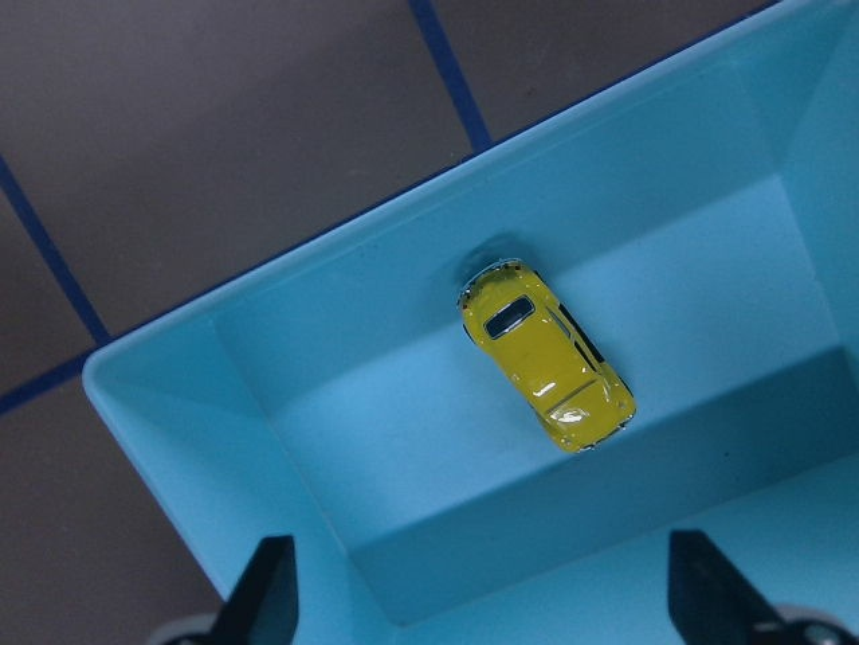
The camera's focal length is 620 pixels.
To face the car seen at <517, 321> head-on, the hand should translate 28 mm to the right and 46 mm up.
Ignoring sideways offset, the car seen at <517, 321> is ahead of the fingertips along the gripper's axis by 142 mm.
